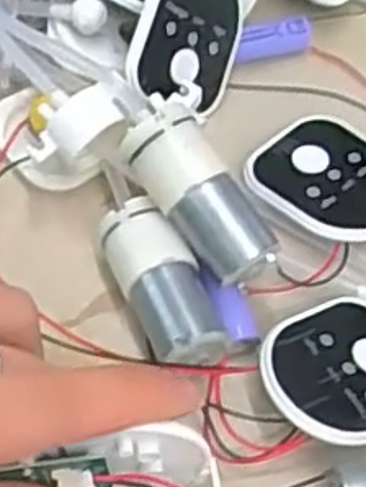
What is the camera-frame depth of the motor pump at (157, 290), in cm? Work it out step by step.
Edge pixels: (125, 202), (206, 363)
Actual span parallel to the image plane ≈ 6.0 cm
Apparent span = √((206 - 125)² + (363 - 202)²) = 180 px
Focal length ≈ 940 px
Depth = focal length · actual span / apparent span = 940 · 6.0 / 180 = 31.3 cm
